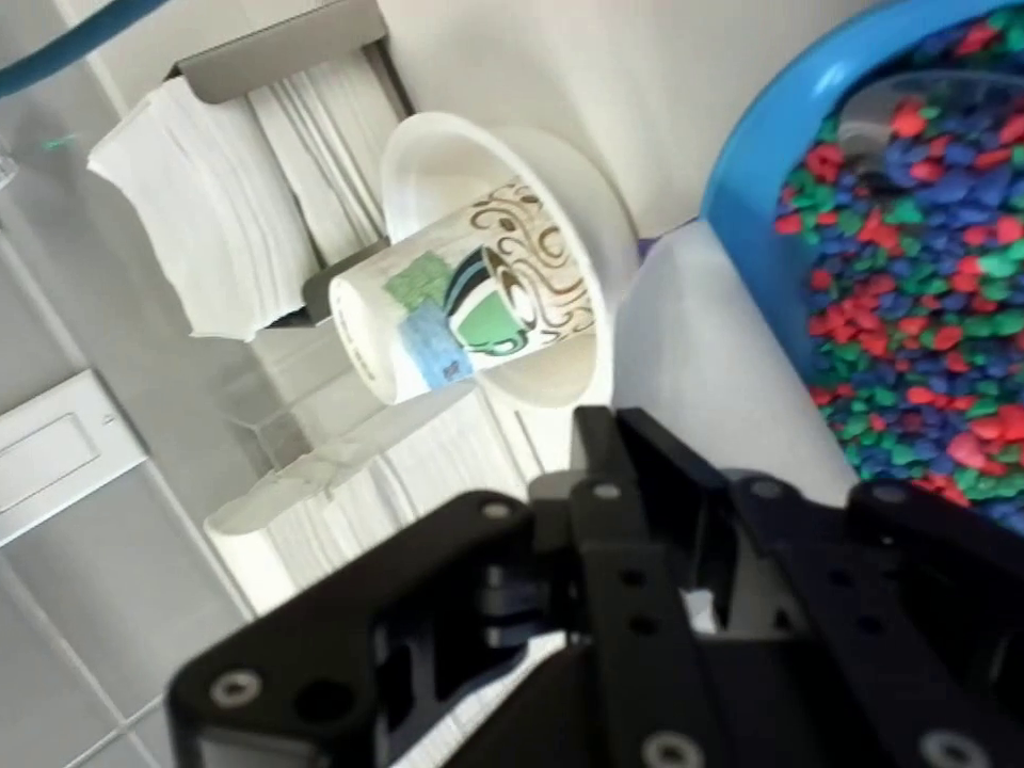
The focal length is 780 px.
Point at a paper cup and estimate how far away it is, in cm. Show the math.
Position in the image: (465, 300)
Endpoints: (421, 230), (493, 367)
Apparent size = √((493 − 421)² + (367 − 230)²) = 155 px
Actual size ≈ 6.5 cm
Depth = focal length × actual size / apparent size = 780 × 6.5 / 155 = 32.7 cm
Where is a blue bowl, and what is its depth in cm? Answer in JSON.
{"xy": [802, 97], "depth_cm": 19.8}
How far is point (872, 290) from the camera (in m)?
0.23
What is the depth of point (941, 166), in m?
0.20
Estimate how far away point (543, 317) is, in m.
0.33
